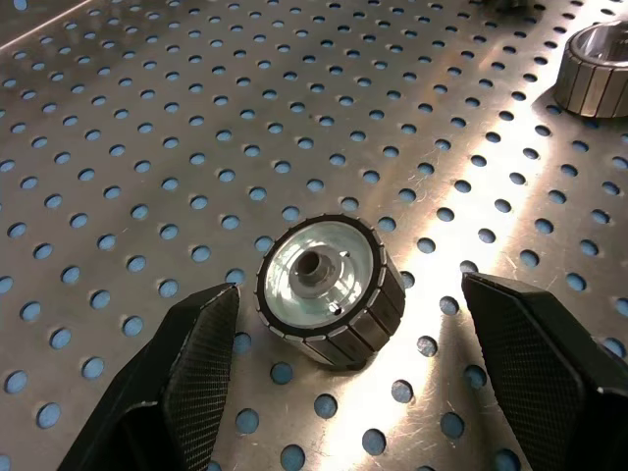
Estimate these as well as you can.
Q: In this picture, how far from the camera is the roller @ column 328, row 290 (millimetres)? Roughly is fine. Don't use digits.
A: Ninety-seven millimetres
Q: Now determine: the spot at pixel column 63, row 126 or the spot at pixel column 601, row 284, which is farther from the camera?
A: The spot at pixel column 63, row 126
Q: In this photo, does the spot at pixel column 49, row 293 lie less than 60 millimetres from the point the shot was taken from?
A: No
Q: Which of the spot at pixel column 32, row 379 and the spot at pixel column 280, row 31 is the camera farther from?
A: The spot at pixel column 280, row 31
